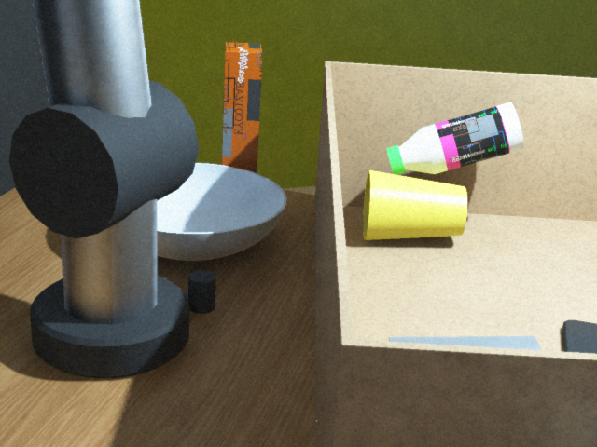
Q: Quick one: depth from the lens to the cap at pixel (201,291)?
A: 79.9 centimeters
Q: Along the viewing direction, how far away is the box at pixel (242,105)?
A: 99.2 centimeters
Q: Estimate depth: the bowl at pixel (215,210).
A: 99.7 centimeters
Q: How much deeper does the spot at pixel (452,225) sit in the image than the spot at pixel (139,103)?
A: 27.5 centimeters
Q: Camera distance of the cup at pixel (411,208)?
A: 92.8 centimeters
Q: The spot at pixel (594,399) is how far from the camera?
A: 45.3 centimeters
